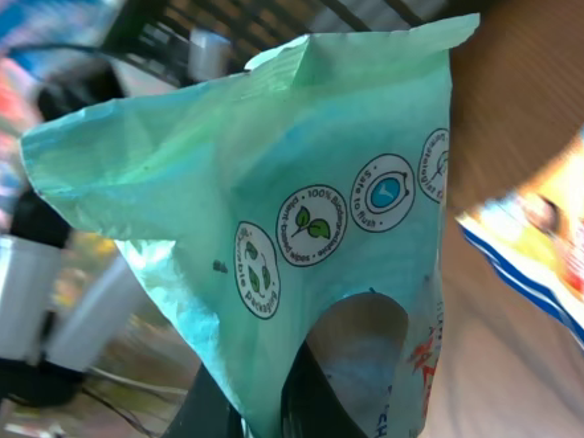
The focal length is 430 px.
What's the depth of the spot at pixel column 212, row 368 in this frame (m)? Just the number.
0.067
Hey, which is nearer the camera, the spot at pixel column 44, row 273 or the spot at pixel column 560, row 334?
spot at pixel column 560, row 334
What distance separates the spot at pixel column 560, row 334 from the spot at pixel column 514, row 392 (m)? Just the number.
0.041
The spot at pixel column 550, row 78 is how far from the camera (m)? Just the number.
0.334
